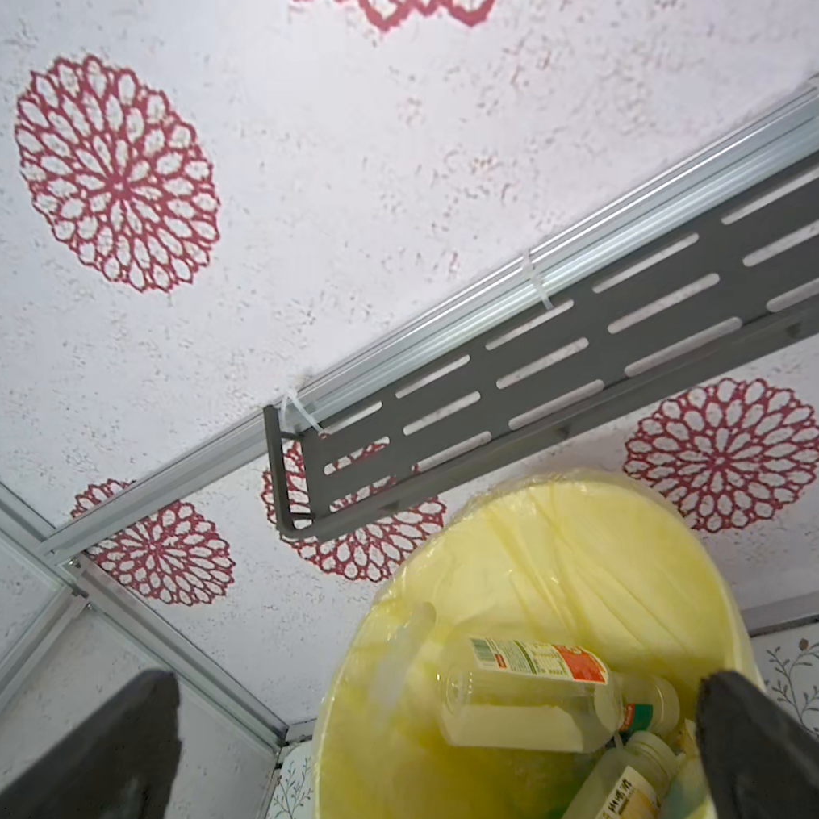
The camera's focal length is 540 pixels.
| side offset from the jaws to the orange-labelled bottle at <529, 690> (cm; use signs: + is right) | +7 |
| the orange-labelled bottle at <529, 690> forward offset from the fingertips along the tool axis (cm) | 20 |
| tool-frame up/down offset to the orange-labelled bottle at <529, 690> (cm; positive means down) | +27 |
